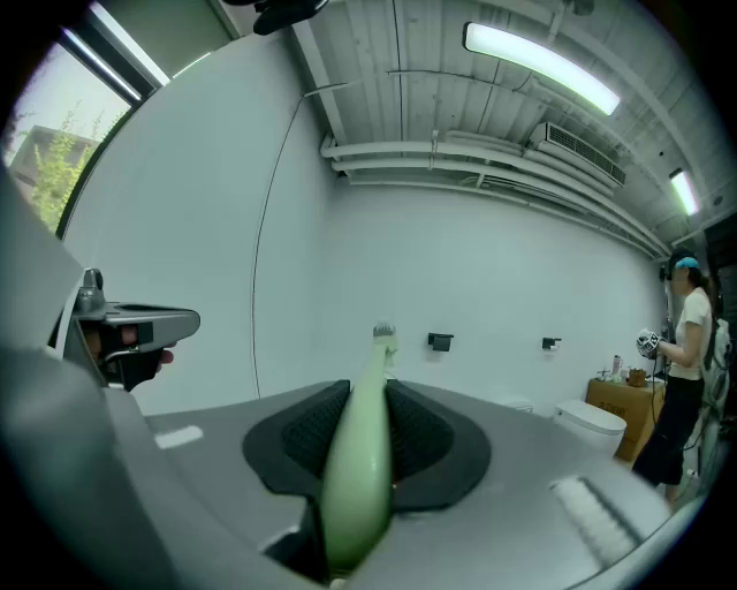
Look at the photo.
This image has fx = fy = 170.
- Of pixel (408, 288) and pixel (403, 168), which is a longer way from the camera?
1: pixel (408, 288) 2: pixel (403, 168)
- 2: pixel (403, 168)
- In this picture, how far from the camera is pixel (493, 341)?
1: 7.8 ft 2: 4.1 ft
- 2: 4.1 ft
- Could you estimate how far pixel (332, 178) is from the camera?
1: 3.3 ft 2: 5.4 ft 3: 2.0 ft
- 2: 5.4 ft
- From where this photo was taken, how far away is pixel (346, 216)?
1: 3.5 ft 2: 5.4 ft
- 2: 5.4 ft
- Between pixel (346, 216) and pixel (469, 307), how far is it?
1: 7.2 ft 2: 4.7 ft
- 2: 4.7 ft
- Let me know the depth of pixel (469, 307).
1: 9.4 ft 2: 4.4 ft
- 2: 4.4 ft
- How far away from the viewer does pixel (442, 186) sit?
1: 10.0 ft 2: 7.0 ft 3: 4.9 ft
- 3: 4.9 ft
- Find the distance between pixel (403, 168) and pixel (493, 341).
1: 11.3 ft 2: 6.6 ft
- 2: 6.6 ft
